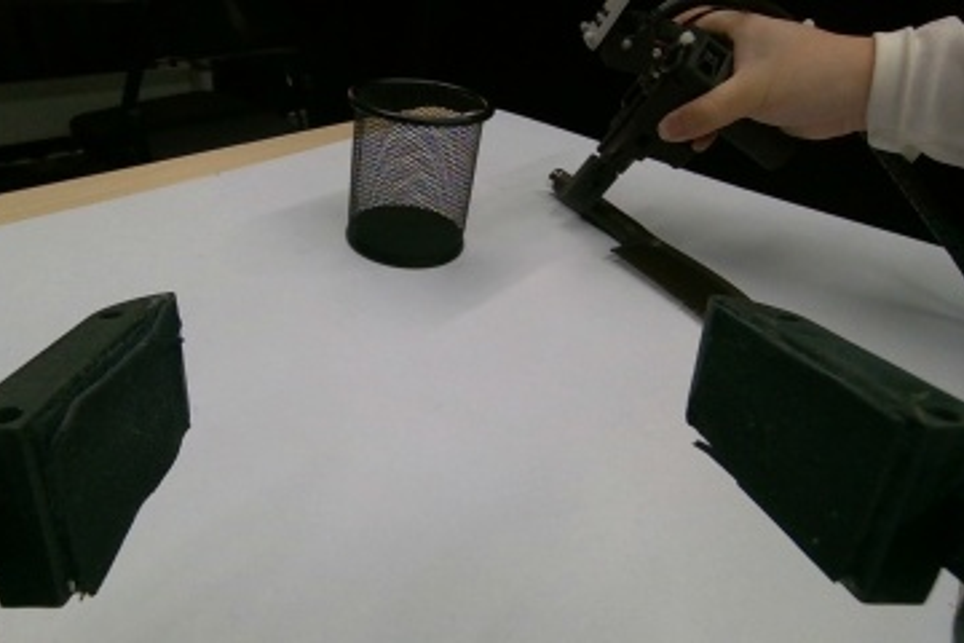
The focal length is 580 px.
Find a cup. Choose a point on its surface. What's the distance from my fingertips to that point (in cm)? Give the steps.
Where the fingertips would meet: pixel (454, 355), depth ≈ 11.2 cm
Cup: pixel (416, 191), depth ≈ 35.1 cm
Forward = object depth - fingertip depth = 35.1 - 11.2 = 23.9 cm
Right of the fingertips ≈ 0.0 cm
Down from the fingertips ≈ -8.4 cm
Distance = √(forward² + right² + down²) = √(23.9² + 0.0² + (-8.4)²) = 25.3 cm
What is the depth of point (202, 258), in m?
0.369
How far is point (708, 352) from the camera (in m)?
0.092
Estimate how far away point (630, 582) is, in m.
0.211
